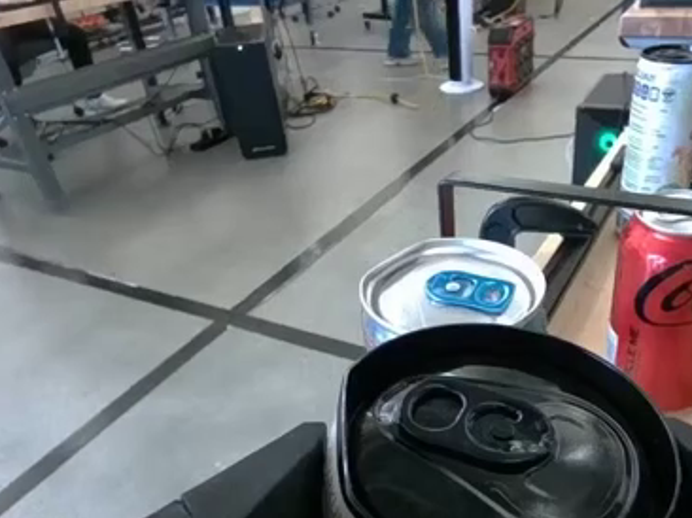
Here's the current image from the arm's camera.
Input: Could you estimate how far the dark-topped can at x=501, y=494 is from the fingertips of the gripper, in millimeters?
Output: 18
